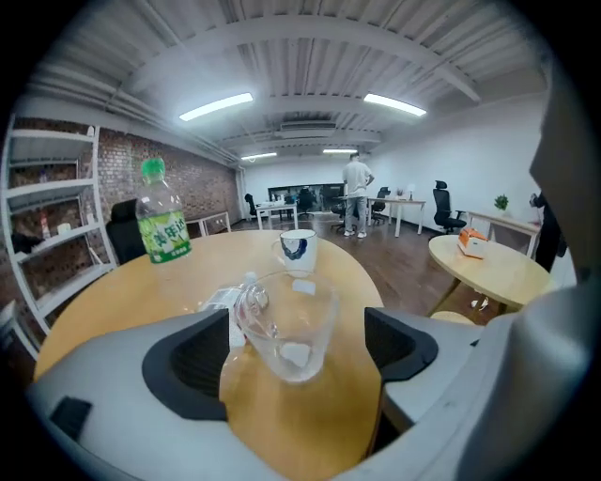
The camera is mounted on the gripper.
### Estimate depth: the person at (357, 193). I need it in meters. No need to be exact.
It's about 2.54 m away.

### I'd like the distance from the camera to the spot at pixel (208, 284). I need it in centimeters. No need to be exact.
The depth is 29 cm.

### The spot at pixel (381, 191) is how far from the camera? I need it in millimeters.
Looks like 3913 mm.

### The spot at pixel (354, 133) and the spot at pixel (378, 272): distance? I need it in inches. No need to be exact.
roughly 170 in

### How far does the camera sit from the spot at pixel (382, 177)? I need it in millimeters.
Depth: 4265 mm.

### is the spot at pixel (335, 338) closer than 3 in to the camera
nope

